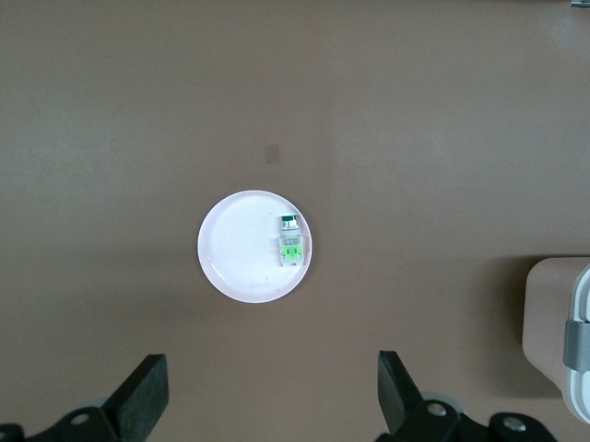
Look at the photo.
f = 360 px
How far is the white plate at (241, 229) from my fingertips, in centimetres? Around 43.7 cm.
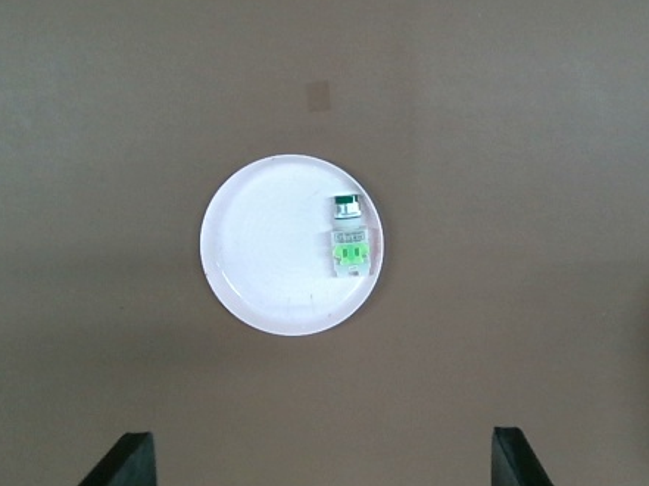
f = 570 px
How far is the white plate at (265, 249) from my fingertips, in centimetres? Around 43.6 cm.
